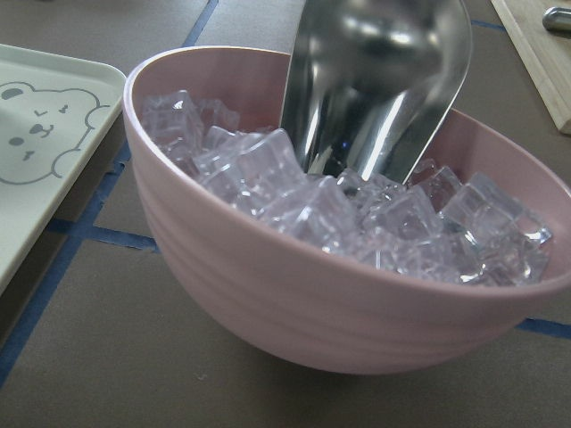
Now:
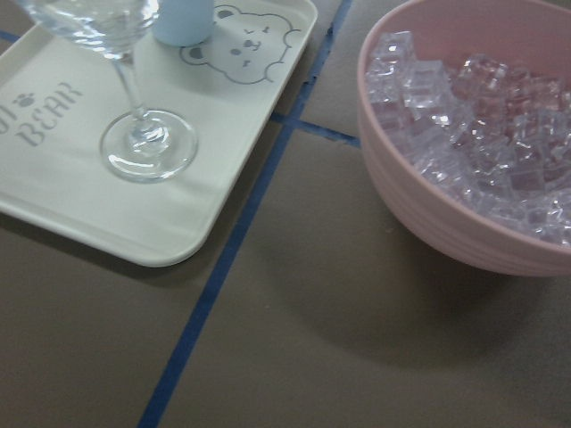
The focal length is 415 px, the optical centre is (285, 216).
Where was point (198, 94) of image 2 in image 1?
out of view
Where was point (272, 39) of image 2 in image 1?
[70, 121]
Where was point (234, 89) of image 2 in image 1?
[4, 193]
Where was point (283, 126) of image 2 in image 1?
[67, 237]
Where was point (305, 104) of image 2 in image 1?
[104, 203]
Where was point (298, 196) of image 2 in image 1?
[75, 343]
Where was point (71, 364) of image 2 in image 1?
out of view
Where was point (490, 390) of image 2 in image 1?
out of view
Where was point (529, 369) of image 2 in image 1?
out of view
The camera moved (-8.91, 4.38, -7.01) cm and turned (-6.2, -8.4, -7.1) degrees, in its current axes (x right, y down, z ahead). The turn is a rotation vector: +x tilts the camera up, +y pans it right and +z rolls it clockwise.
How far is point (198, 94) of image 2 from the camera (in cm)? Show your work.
In image 1: out of view, so can't triangulate
Estimated depth ≈ 34.2 cm
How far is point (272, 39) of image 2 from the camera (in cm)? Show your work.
In image 1: (70, 121)
Lens distortion: small
Without the rotation = (70, 121) rotated by (6.2, 8.4, 7.1) degrees = (152, 58)
Shift in x = 152 - 272 = -120 px
Pixels from centre = 152 - 285 = -133 px
Depth = (focal length · move right - pixels from centre · move ahead) / shift = (415 · (-8.91) - (-133) · (-7.01)) / (-120) = (-3697.65 - 932.33) / (-120) = -4629.98 / (-120) = 38.6 cm
